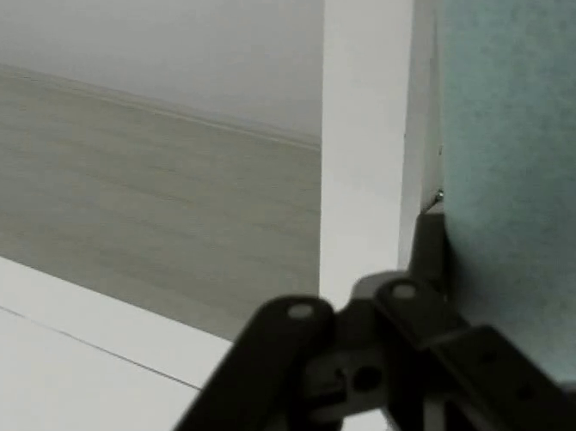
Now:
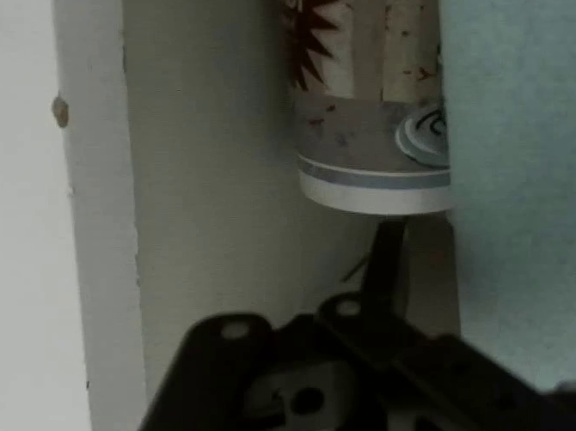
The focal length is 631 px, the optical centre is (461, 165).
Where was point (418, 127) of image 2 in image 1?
out of view
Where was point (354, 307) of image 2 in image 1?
on the gripper
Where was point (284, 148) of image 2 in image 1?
hidden
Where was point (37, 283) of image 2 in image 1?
[381, 63]
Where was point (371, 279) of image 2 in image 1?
on the gripper
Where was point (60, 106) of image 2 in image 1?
out of view
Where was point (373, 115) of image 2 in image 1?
out of view
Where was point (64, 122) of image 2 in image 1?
out of view
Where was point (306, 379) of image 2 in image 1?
on the gripper
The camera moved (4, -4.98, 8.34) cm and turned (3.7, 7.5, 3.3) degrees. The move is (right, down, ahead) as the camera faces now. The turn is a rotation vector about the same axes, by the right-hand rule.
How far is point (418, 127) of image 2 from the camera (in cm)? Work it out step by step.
In image 1: out of view, so can't triangulate
Depth ≈ 21.3 cm
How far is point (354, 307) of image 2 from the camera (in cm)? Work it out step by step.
In image 1: it moves with the camera, so can't triangulate
Depth ≈ 11.4 cm
